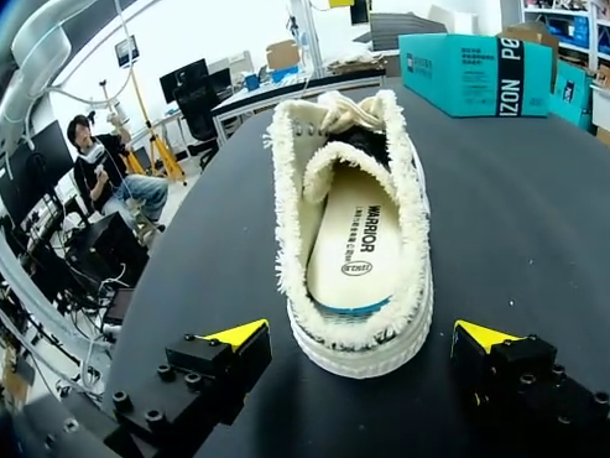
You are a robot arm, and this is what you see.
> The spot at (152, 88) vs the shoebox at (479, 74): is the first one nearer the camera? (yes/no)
no
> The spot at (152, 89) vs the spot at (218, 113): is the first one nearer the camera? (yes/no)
no
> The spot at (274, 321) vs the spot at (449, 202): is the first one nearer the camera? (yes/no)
yes
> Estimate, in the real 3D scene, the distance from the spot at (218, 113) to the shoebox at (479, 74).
1313 mm
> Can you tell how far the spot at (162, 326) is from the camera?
179 mm
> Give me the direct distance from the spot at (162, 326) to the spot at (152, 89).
3996 mm
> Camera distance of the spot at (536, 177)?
190 mm
